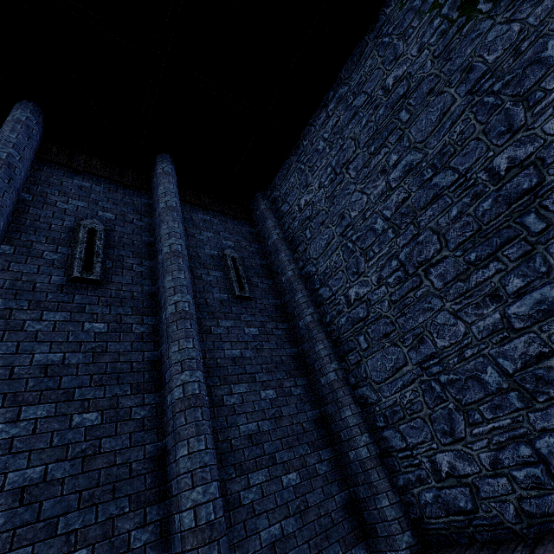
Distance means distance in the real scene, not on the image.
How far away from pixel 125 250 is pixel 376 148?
6.18 metres

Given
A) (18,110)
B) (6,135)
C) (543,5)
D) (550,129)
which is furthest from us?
(18,110)

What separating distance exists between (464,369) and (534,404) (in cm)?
88

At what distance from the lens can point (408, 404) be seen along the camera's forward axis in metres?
5.09

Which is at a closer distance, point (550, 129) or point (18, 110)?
point (550, 129)

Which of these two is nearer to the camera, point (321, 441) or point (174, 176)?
point (321, 441)

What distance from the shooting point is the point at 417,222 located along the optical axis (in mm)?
5418

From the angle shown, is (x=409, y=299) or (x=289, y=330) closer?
(x=409, y=299)

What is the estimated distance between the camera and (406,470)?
4.95 m

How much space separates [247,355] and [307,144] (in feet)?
21.4

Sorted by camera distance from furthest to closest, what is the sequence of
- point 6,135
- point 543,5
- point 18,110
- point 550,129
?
point 18,110 > point 6,135 > point 543,5 > point 550,129

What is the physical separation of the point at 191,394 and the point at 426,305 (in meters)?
4.30

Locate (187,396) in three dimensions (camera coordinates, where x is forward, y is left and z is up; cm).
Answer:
(411, 133, -178)

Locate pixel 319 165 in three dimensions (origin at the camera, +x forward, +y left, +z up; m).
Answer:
(7.97, -1.23, 3.20)

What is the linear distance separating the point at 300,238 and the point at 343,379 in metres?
4.07

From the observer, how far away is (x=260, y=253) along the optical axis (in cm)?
897

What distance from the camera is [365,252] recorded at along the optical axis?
6.30 meters

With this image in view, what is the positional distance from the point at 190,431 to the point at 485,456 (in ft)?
14.2

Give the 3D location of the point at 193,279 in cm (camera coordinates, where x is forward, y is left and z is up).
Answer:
(670, 202, -5)

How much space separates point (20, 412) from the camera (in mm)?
3625

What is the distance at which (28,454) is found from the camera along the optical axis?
135 inches

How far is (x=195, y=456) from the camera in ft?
12.0

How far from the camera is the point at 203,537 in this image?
10.5 ft
